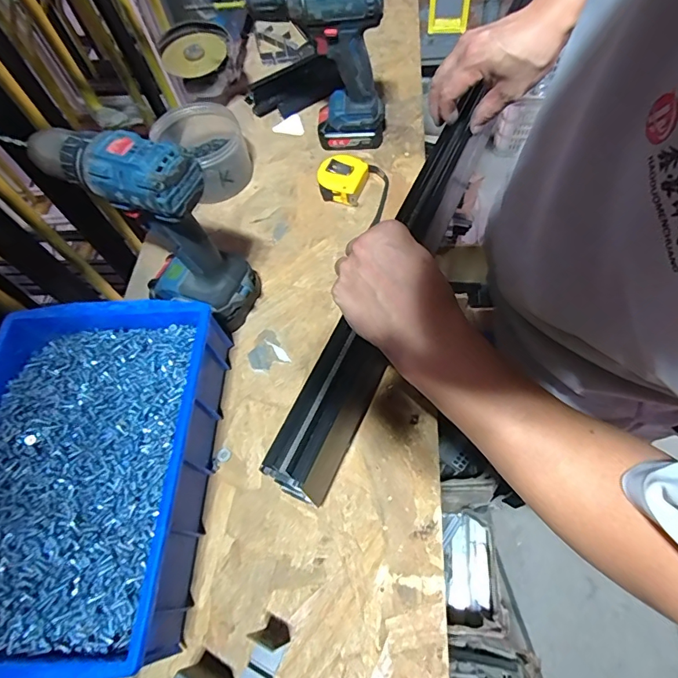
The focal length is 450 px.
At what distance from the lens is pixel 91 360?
475 mm

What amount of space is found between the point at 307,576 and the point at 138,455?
0.593ft

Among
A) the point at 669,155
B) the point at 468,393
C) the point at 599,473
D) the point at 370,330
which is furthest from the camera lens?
the point at 370,330

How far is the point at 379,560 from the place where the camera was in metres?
0.408

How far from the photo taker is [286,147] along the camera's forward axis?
66.9cm

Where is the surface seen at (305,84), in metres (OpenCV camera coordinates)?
(-0.053, -0.414, 0.715)

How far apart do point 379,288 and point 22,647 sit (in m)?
0.361

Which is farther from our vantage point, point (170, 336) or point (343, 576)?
point (170, 336)

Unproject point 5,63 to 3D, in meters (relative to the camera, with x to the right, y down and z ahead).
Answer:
(-0.478, -0.400, 0.671)

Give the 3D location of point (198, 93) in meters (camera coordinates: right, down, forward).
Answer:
(-0.209, -0.372, 0.677)

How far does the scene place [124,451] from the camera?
0.421m

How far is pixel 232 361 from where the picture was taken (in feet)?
1.694

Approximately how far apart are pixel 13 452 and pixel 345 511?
11.70 inches

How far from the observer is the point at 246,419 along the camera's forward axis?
1.580 feet

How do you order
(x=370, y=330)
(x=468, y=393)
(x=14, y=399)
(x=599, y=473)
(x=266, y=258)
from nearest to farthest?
(x=599, y=473)
(x=468, y=393)
(x=370, y=330)
(x=14, y=399)
(x=266, y=258)

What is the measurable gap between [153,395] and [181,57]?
503 mm

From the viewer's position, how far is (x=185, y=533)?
427 millimetres

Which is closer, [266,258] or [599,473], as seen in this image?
[599,473]

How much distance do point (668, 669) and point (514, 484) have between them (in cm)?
123.4

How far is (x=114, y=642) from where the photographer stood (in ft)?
1.152

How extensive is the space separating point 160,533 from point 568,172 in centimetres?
38.2

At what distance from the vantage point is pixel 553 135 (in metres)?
0.296

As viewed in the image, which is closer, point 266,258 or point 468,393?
point 468,393
